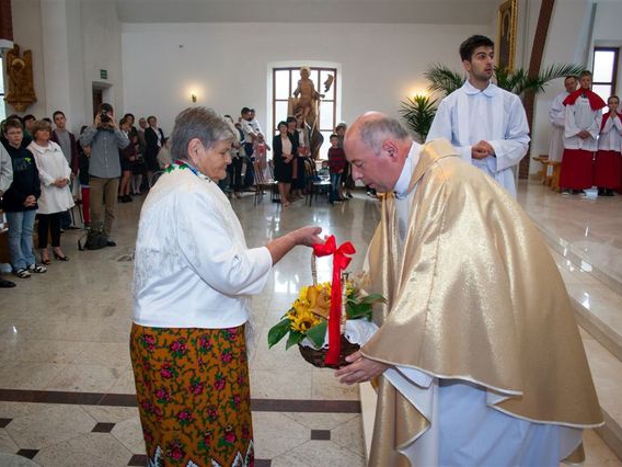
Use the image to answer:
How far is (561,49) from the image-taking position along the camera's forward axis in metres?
11.6

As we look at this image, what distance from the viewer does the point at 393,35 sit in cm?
1534

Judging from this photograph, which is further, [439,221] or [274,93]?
[274,93]

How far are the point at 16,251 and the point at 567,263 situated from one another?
568cm

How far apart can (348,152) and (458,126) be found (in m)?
1.98

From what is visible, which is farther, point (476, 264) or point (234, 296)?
point (234, 296)

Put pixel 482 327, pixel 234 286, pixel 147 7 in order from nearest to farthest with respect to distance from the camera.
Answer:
pixel 482 327 < pixel 234 286 < pixel 147 7

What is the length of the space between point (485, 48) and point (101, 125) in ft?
18.6

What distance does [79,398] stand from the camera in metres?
3.65

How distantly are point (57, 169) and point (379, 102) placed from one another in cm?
1023

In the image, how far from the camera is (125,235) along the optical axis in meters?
8.76

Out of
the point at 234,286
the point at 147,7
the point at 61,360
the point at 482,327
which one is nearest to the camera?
the point at 482,327

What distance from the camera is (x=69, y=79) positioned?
39.9ft

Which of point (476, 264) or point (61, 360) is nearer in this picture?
point (476, 264)

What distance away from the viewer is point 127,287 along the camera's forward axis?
6.12 meters

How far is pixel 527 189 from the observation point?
10.7 m

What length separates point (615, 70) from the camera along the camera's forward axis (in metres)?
13.9

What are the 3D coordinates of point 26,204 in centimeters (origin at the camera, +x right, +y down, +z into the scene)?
(-307, -31, 636)

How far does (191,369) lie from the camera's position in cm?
206

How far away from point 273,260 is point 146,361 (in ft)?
1.86

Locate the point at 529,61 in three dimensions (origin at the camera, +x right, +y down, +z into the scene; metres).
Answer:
(4.54, -3.56, 12.23)

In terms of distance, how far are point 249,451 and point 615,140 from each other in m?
9.65

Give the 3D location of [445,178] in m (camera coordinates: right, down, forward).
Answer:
(0.40, -0.17, 1.78)
